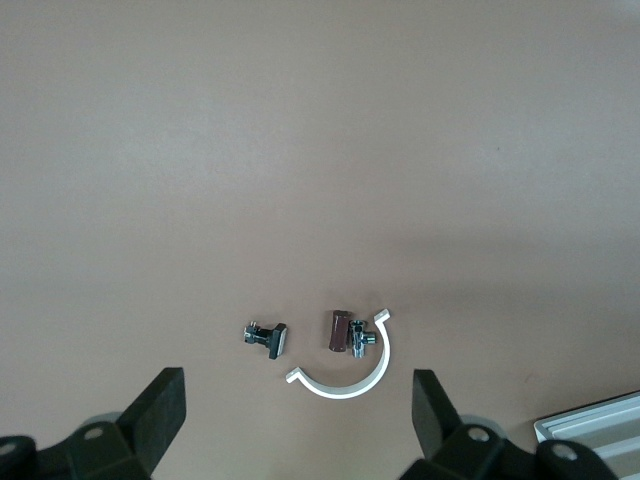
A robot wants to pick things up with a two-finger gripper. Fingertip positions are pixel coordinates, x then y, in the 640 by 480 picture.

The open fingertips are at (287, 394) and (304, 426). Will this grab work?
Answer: No

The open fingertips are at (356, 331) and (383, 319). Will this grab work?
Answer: No

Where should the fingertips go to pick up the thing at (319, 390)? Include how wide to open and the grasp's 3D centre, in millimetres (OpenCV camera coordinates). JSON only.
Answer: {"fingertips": [[360, 368], [367, 394]], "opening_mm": 48, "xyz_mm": [68, 228, 641]}

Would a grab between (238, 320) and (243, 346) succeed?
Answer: No

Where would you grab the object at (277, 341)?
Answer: [[242, 338], [290, 334]]

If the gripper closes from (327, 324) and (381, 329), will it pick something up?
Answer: No

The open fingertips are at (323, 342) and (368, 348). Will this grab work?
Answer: Yes

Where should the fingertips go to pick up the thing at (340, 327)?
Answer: [[348, 357], [351, 308]]

